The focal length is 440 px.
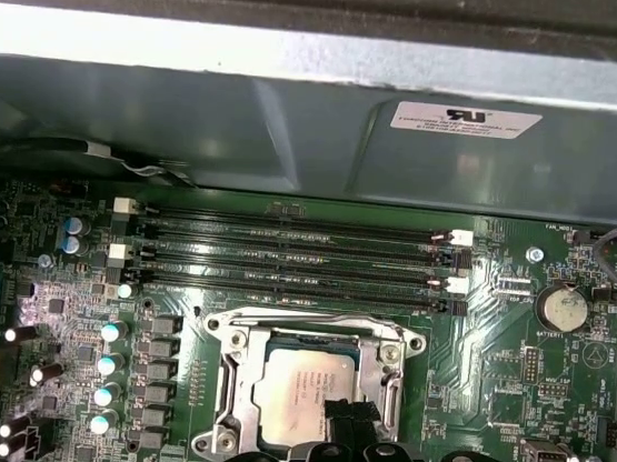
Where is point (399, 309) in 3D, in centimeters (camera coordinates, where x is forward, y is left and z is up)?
(20.1, -4.2, -3.6)

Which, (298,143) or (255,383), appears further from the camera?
(255,383)

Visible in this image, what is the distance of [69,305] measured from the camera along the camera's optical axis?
20.7 cm

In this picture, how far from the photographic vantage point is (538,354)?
198 millimetres

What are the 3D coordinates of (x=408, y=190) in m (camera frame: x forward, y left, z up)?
(0.178, -0.041, 0.016)

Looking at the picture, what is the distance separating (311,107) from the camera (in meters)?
0.100

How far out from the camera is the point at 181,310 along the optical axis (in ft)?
0.673

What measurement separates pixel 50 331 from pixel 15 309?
0.066ft

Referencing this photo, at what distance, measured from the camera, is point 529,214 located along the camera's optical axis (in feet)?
0.629

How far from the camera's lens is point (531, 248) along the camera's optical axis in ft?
0.663

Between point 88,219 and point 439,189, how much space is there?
161 millimetres

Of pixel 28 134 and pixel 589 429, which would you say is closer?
pixel 28 134

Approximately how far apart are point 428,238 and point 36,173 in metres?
0.178

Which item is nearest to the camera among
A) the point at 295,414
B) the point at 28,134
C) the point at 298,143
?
the point at 298,143

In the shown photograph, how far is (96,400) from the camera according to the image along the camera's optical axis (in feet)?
0.639

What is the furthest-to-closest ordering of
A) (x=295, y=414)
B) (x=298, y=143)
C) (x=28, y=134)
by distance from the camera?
(x=295, y=414), (x=28, y=134), (x=298, y=143)

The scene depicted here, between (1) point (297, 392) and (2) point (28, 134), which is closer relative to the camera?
(2) point (28, 134)

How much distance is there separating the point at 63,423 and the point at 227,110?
0.175 m

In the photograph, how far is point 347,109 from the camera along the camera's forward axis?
0.323ft

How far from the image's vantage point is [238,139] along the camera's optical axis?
0.473ft

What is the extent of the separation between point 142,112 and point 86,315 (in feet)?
0.399

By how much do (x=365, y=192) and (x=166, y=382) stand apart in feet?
0.412

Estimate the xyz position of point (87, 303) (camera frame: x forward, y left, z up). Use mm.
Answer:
(207, 104, -34)
